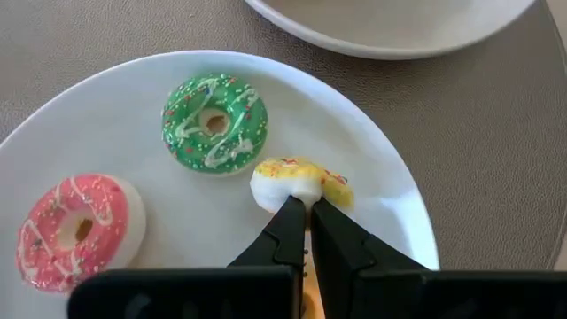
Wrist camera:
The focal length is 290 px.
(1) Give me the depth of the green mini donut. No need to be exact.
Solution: about 131 millimeters
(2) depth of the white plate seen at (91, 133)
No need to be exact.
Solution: about 132 millimeters
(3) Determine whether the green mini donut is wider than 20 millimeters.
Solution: yes
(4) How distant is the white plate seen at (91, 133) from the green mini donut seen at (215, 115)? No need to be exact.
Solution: about 59 millimeters
